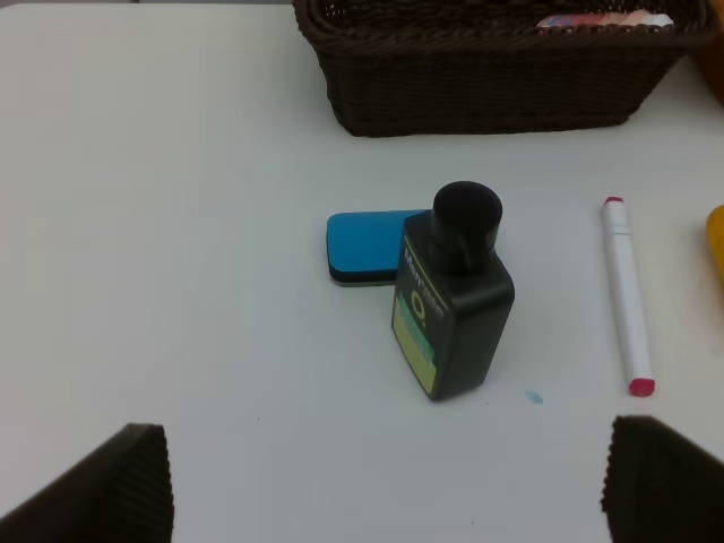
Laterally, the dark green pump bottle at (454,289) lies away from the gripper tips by 39 millimeters to the right.
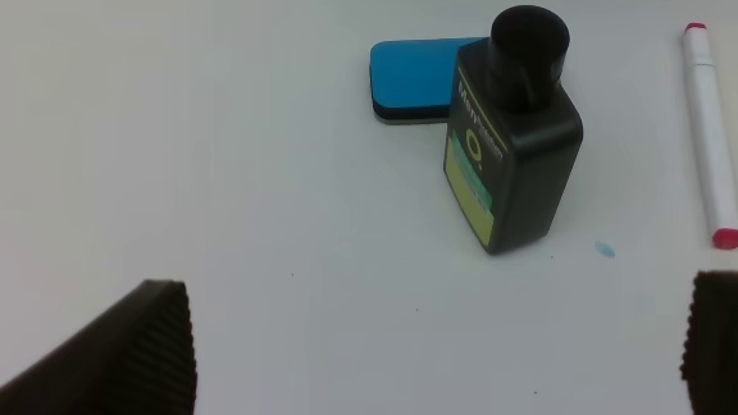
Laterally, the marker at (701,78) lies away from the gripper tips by 167 millimeters to the right.
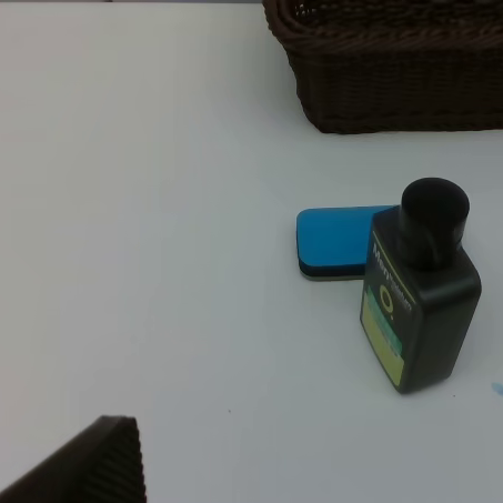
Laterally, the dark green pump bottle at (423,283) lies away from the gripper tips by 40 millimeters to the right.
